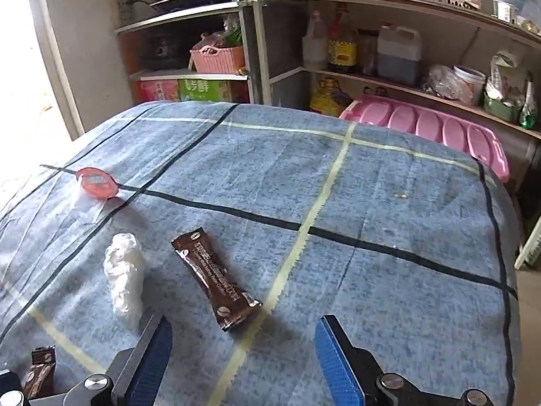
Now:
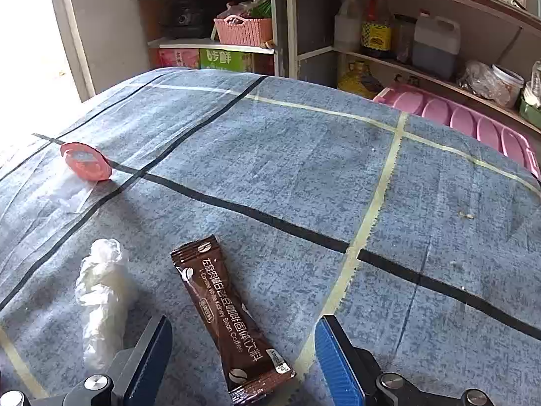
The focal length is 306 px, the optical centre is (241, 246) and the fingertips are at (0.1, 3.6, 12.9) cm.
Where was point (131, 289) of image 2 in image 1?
[144, 265]
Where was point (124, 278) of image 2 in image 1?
[139, 257]
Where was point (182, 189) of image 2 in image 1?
[175, 199]
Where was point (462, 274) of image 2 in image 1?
[393, 236]
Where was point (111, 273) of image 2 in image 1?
[130, 253]
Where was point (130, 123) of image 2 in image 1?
[127, 151]
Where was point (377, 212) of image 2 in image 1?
[324, 201]
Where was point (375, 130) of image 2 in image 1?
[327, 140]
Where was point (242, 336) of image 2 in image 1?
[224, 286]
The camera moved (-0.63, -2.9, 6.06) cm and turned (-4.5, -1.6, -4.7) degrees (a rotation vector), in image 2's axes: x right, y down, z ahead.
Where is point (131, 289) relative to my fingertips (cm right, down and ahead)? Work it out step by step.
In image 1: (144, 265)
Lens distortion: small
Corrected for the turn = (144, 265) rotated by (4.5, 1.6, 4.7) degrees = (153, 233)
Parallax in y = 233 - 289 = -56 px
Pixels from centre = 233 - 246 = -13 px
Depth = (focal length × move down - pixels from centre × move ahead) / parallax = (306 × (-2.9) - (-13) × 6.06) / (-56) = (-887.4 - (-78.78)) / (-56) = -808.62 / (-56) = 14.4 cm
Right of the camera ≈ -5.5 cm
Down from the camera ≈ 2.1 cm
Offset = (right, down, depth) - fingertips = (-5.5, 2.1, 14.4) - (0.1, 3.6, 12.9) = (-5.6, -1.5, 1.5) cm
Is that point where the fingertips would close? no
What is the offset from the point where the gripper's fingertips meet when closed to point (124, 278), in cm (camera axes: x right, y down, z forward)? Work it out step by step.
In image 1: (139, 257)
Lens distortion: small
Corrected for the turn = (139, 257) rotated by (4.5, 1.6, 4.7) degrees = (149, 225)
Parallax in y = 225 - 278 = -53 px
Pixels from centre = 225 - 246 = -21 px
Depth = (focal length × move down - pixels from centre × move ahead) / parallax = (306 × (-2.9) - (-21) × 6.06) / (-53) = (-887.4 - (-127.26)) / (-53) = -760.14 / (-53) = 14.3 cm
Right of the camera ≈ -5.8 cm
Down from the camera ≈ 1.6 cm
Offset = (right, down, depth) - fingertips = (-5.8, 1.6, 14.3) - (0.1, 3.6, 12.9) = (-5.9, -2.0, 1.4) cm
Is that point where the fingertips would close? no
